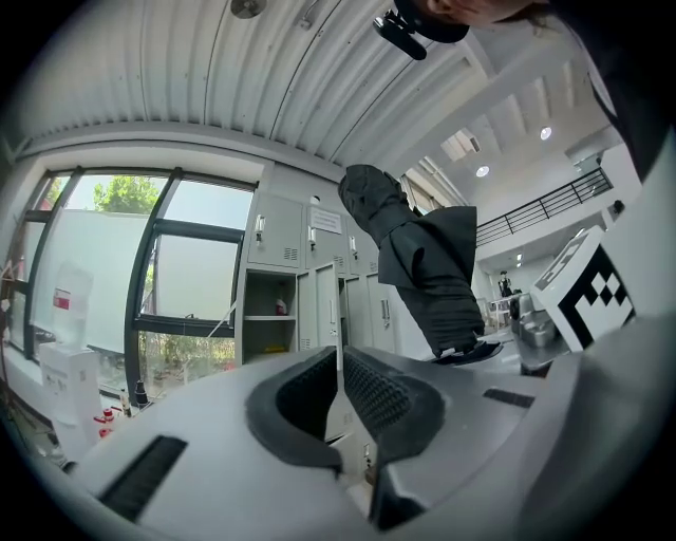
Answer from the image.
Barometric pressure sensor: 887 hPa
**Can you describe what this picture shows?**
A fisheye view from a gripper shows a bright room with grey lockers, large windows, a white corrugated ceiling and a black folded fabric object in front of the lockers.

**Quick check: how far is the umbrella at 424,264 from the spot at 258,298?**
108.0 centimeters.

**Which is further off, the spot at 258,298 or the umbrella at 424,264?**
The spot at 258,298.

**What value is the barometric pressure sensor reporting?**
887 hPa

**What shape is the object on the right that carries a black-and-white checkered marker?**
Like a cube

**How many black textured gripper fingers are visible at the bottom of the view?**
Two

